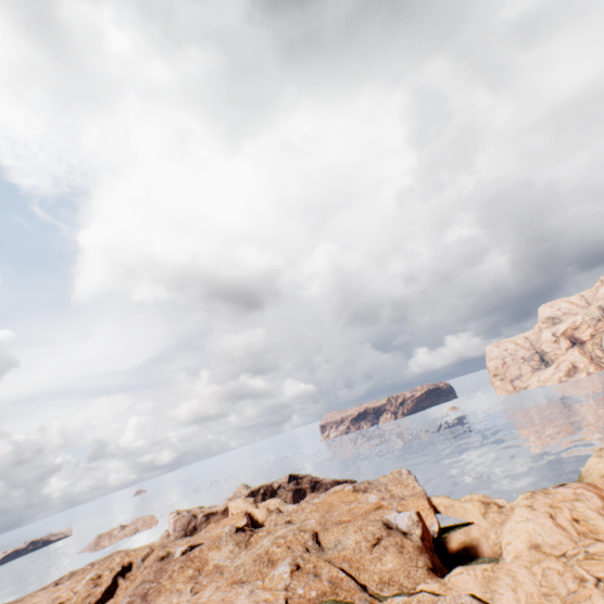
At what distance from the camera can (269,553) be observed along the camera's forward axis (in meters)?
39.2

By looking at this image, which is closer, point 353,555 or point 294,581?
point 294,581

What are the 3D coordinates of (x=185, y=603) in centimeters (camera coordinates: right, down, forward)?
(-1236, 3190, 3515)

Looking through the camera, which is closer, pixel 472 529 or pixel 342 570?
pixel 342 570

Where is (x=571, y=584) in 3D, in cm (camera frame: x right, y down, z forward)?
(1518, 1613, 1977)

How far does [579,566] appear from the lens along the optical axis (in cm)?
2077

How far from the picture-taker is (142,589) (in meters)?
42.3

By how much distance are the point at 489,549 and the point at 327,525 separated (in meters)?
19.6

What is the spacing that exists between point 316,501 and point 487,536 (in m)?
30.1

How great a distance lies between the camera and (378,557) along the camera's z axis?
35309 millimetres

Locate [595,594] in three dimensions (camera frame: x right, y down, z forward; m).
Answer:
(15.60, 15.74, 18.68)

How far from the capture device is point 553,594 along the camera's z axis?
1994cm

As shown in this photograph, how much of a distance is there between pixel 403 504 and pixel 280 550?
103ft

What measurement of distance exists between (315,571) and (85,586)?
4589cm

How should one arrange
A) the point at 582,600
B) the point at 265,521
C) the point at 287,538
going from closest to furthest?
1. the point at 582,600
2. the point at 287,538
3. the point at 265,521

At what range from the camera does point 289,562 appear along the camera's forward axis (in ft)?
117

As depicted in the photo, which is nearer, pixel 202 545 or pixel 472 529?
pixel 472 529

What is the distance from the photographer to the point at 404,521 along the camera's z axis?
38839mm

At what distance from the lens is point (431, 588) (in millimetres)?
24911

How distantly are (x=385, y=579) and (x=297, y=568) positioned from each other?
8.77 meters

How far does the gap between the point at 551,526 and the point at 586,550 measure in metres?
5.75

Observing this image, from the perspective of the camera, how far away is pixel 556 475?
68.0 meters

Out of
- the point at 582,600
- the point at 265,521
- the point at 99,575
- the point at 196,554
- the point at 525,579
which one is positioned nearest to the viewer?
the point at 582,600
